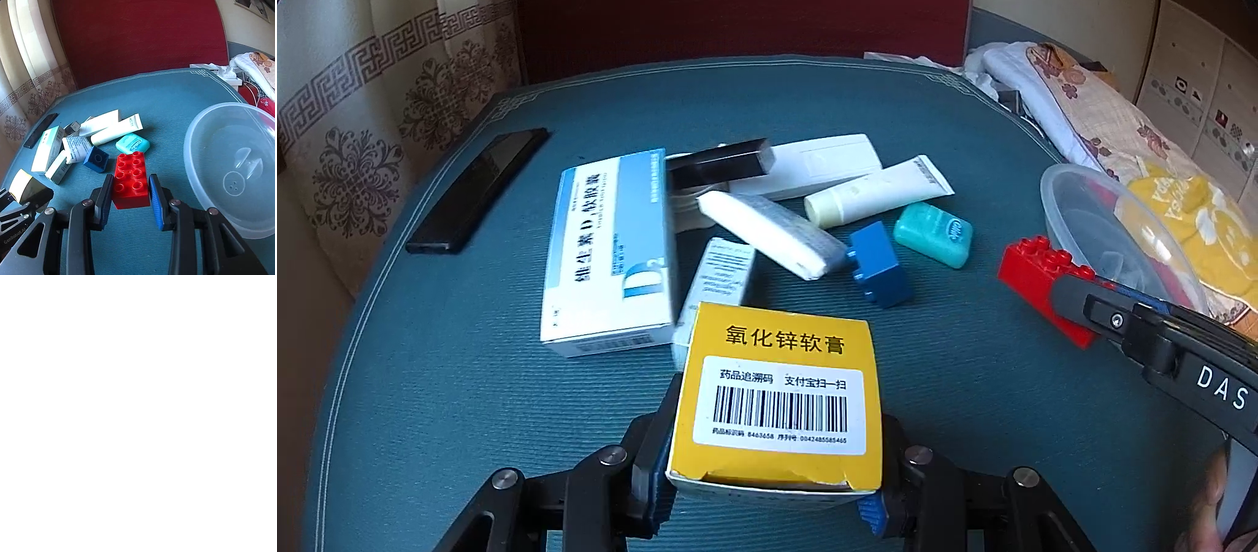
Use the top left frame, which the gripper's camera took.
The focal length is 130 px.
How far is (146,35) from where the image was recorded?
0.928 meters

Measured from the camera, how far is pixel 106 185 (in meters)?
0.098

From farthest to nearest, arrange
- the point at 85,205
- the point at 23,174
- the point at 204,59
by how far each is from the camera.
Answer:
1. the point at 204,59
2. the point at 23,174
3. the point at 85,205

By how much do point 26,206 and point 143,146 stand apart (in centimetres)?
18.8

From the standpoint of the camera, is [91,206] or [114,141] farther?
[114,141]

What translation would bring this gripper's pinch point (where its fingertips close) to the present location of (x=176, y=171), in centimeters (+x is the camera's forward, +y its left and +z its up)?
(3.9, -5.9, -0.1)

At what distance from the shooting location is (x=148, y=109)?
28.9 cm

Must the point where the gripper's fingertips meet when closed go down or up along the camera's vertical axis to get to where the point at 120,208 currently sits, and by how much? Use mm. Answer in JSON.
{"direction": "down", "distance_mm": 23}

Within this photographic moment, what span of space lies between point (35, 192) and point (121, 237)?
0.125 metres

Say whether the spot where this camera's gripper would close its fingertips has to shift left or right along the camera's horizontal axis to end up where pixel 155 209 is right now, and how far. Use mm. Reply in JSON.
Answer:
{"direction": "right", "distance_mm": 19}

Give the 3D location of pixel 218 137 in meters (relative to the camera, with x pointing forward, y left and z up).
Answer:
(0.190, -0.137, 0.002)

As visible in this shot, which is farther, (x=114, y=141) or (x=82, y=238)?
(x=114, y=141)

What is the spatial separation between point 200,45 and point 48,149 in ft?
4.868

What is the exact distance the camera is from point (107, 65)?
1.073 metres

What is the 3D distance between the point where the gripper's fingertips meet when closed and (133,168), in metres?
0.013

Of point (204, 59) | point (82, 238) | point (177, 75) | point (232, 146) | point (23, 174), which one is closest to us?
point (82, 238)

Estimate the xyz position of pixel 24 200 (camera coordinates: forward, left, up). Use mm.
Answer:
(102, 139, -76)

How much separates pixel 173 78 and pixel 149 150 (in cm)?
32.0

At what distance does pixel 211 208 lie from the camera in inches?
2.65

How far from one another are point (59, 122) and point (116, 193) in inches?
13.62

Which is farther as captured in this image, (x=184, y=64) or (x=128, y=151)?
(x=184, y=64)

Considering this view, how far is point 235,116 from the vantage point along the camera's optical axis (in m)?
0.193

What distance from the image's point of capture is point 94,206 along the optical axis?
0.242ft

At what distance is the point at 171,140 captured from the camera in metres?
0.209

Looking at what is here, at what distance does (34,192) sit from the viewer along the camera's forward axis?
0.118 m

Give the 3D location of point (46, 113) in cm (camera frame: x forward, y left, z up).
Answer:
(46.6, 39.7, 11.0)

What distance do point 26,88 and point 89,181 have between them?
1.950ft
